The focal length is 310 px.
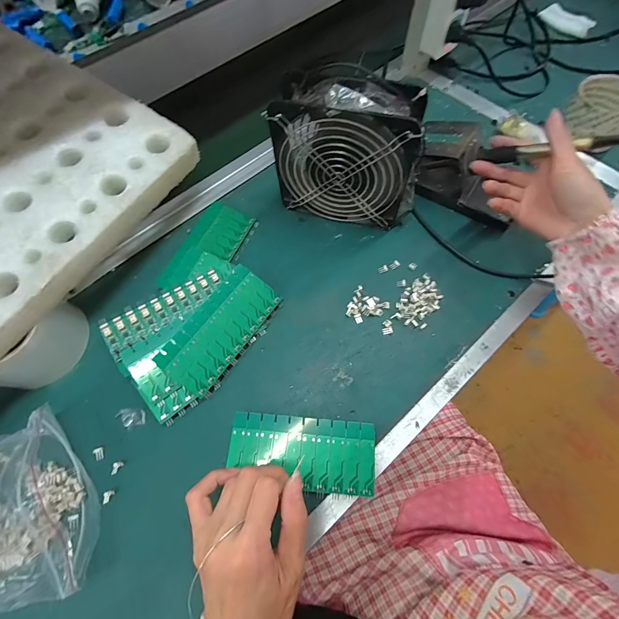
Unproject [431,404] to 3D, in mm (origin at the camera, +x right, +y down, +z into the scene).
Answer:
(125, 97, 320)

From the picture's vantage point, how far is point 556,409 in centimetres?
104.8

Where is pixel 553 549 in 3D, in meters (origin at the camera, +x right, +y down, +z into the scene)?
(0.304, 0.298, 0.391)

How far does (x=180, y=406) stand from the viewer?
12.76 inches

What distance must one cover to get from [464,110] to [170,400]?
59.3 cm

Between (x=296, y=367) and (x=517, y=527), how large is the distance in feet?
1.14

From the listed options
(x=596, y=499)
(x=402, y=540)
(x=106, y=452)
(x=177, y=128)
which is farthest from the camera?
(x=596, y=499)

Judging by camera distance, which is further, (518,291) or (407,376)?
(518,291)

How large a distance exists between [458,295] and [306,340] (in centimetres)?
18.7

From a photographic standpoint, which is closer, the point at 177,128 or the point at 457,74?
the point at 177,128

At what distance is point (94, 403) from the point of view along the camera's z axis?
33.9 cm

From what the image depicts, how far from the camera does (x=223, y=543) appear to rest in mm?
203

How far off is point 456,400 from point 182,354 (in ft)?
3.31

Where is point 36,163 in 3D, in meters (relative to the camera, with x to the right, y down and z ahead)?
(-0.293, -0.156, 0.338)

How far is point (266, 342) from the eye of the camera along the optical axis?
35.5 centimetres

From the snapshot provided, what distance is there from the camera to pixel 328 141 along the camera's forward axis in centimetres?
31.8

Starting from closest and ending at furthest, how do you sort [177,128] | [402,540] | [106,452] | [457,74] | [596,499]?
[106,452] → [177,128] → [402,540] → [457,74] → [596,499]

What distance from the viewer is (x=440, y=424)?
0.45 m

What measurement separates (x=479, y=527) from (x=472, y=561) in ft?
0.20

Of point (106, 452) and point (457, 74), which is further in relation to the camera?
point (457, 74)

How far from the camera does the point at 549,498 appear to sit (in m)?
0.92

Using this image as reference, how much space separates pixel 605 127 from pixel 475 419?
88.4cm

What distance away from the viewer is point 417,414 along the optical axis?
31.6cm
